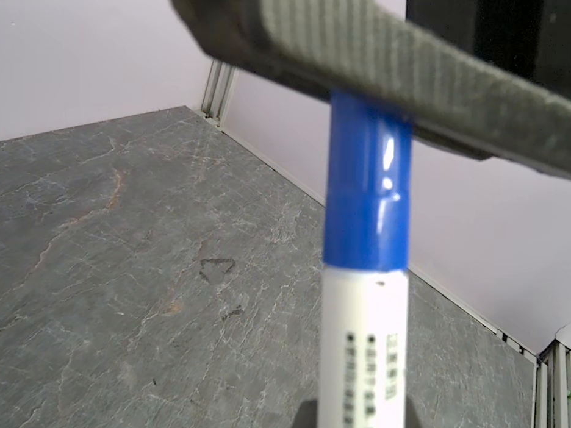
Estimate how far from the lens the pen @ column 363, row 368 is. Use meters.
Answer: 0.058 meters.
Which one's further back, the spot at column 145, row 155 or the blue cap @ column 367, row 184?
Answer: The spot at column 145, row 155.
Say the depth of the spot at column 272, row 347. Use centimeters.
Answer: 44.9 centimeters.
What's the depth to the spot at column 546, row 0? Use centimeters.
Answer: 6.7 centimeters.
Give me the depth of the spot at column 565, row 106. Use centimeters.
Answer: 5.8 centimeters.
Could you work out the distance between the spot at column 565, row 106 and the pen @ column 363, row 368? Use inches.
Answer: 1.9 inches.
